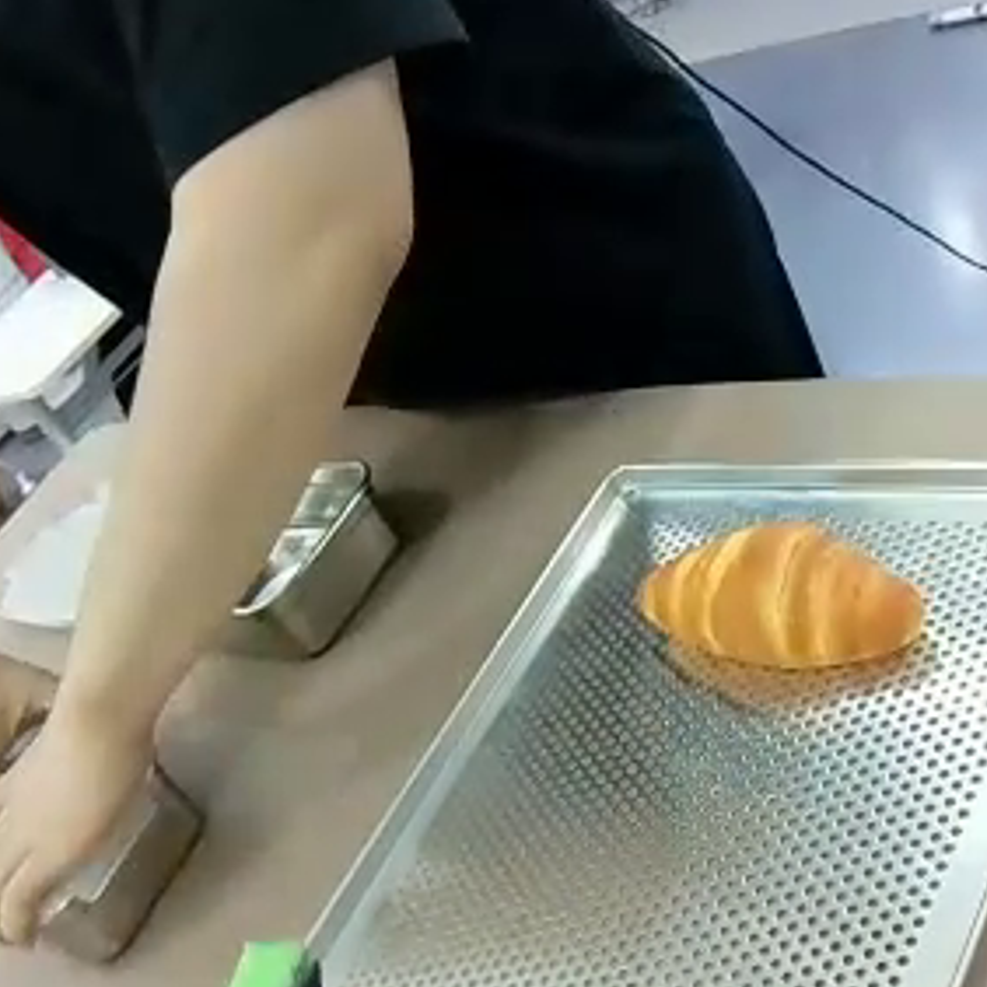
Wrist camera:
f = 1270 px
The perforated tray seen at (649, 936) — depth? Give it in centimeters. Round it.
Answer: Depth: 50 centimeters.
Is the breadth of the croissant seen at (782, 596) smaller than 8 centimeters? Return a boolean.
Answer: true
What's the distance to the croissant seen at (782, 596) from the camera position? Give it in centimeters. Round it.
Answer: That's 54 centimeters.
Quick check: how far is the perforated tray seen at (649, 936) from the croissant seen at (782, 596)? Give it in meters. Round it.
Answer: That's roughly 0.15 meters.
